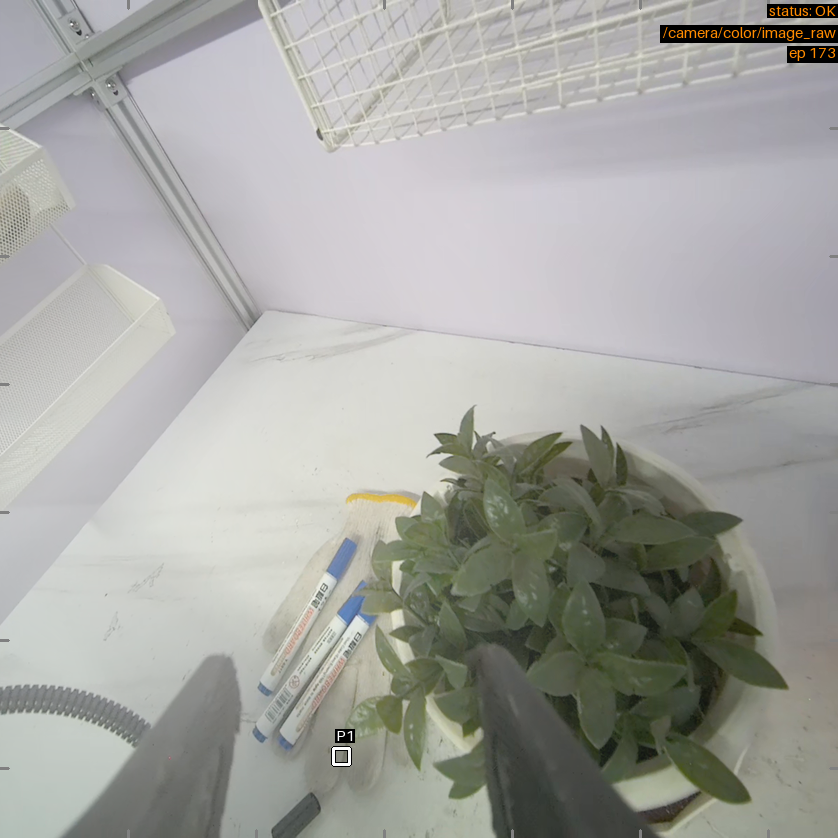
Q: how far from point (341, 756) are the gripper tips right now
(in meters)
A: around 0.314 metres
